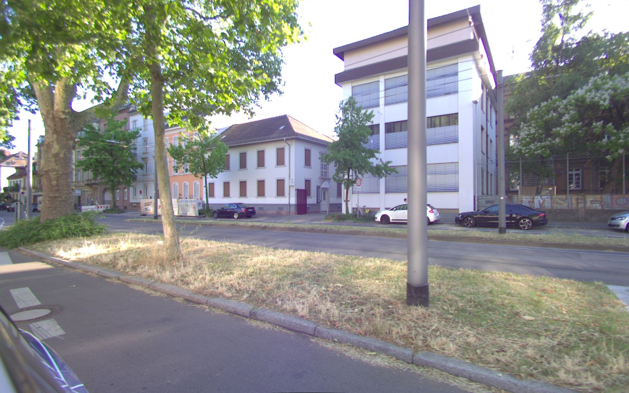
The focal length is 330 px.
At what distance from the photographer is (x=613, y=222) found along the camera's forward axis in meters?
16.5

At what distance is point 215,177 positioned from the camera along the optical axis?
3446cm

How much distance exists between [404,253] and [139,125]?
52.1 meters

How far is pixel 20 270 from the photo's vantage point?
284 inches

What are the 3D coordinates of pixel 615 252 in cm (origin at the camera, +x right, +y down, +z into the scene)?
(880, 159, 941)

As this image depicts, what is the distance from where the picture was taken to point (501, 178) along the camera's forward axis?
1268 centimetres

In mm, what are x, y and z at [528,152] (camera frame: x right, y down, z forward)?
(14257, -2693, 21242)

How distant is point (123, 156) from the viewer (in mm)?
43834

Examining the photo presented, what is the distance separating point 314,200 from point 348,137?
14230 millimetres

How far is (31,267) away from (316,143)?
29875mm

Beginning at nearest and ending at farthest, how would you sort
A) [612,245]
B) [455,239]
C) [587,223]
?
[612,245] → [455,239] → [587,223]

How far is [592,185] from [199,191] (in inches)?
1770

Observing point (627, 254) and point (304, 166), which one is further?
point (304, 166)

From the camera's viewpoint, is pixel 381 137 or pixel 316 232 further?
pixel 381 137

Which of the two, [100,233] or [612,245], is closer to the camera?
[612,245]

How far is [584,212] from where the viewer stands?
20848 millimetres

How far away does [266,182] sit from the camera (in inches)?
1409

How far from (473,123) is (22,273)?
2665 cm

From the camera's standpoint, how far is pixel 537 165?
23.0 meters

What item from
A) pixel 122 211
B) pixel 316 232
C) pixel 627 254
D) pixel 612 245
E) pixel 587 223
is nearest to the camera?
pixel 627 254

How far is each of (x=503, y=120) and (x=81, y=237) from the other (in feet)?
52.9

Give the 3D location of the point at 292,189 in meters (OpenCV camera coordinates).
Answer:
(-1.76, -0.60, 33.79)

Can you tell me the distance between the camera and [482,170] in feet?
90.8
